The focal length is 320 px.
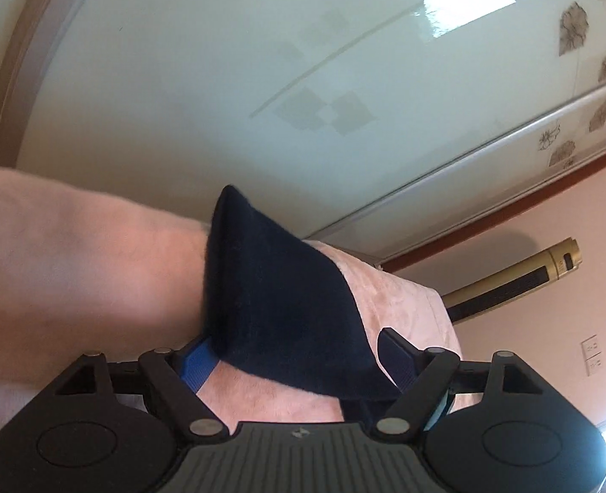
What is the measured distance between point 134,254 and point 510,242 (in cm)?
147.6

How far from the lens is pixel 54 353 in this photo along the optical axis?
3.33 inches

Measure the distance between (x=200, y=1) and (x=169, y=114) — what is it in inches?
6.37

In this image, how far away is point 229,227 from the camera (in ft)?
0.573

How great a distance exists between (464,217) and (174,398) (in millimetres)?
1399

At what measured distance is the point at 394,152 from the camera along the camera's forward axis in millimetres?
597

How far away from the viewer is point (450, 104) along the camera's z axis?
1.592 feet

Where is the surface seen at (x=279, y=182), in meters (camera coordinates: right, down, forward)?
(-0.044, -0.121, 0.591)

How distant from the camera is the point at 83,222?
11.0cm

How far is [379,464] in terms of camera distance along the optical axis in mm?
47

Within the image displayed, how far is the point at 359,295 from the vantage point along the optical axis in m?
0.303

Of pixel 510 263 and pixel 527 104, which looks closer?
pixel 527 104

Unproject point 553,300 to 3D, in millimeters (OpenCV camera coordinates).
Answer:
(1080, 222, 1052)

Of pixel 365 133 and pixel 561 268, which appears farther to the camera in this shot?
pixel 561 268

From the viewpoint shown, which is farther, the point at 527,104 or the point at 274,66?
the point at 527,104

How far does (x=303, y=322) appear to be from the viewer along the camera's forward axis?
0.193 m

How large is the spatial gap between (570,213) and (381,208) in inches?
39.60
